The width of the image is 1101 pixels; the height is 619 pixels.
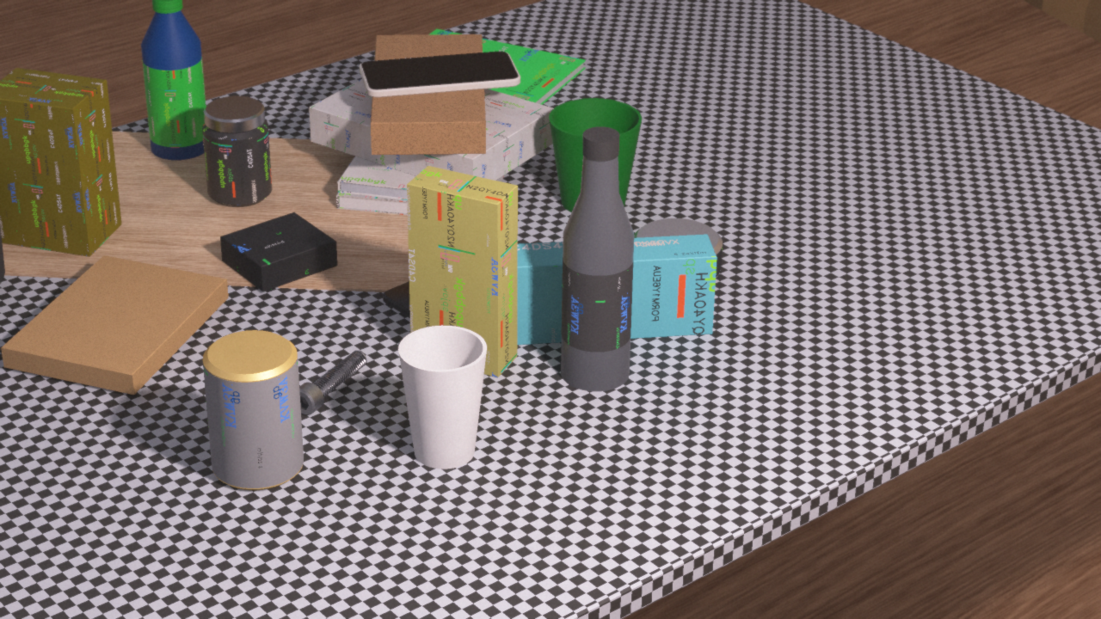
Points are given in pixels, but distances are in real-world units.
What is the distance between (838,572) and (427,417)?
122.8 cm

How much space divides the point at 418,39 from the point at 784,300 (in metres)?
0.516

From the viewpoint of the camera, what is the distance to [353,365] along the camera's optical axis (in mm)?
1808

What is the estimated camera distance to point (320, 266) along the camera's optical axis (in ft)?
6.469

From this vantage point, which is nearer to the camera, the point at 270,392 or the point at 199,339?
the point at 270,392

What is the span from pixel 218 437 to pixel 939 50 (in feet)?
9.490

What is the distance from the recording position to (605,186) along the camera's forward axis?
1.722m

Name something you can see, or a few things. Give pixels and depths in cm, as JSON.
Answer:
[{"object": "phone", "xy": [439, 74], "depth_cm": 210.0}, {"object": "jar", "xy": [236, 151], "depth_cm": 204.9}]

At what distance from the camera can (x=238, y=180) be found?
6.776ft

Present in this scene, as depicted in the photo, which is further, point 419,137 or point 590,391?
point 419,137

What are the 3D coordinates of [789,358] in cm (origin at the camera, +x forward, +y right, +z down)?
(185.6, 21.2, 4.4)

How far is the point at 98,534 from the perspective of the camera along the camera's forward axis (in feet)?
5.322

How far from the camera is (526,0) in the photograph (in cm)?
447.9

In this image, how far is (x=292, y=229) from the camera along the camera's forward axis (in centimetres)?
199.0

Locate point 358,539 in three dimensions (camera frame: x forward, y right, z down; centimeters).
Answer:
(162.0, -14.9, 17.8)

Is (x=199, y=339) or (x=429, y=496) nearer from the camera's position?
(x=429, y=496)

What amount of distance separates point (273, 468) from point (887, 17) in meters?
3.001

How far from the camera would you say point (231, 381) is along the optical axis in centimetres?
161.9
